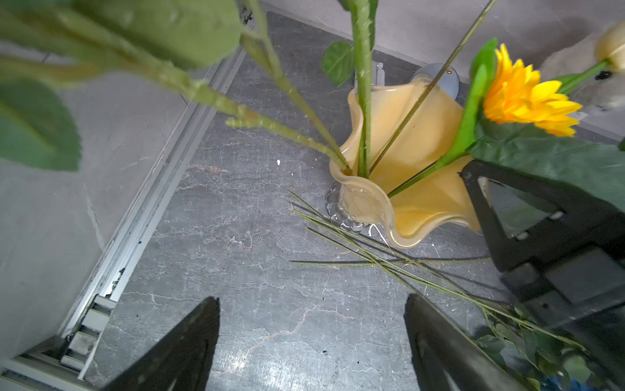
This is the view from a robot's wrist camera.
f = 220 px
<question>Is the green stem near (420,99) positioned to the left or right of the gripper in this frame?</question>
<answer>right</answer>
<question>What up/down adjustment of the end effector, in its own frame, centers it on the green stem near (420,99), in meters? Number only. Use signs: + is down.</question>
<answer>-0.063</answer>
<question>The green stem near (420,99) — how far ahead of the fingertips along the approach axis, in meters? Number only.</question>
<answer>0.158</answer>
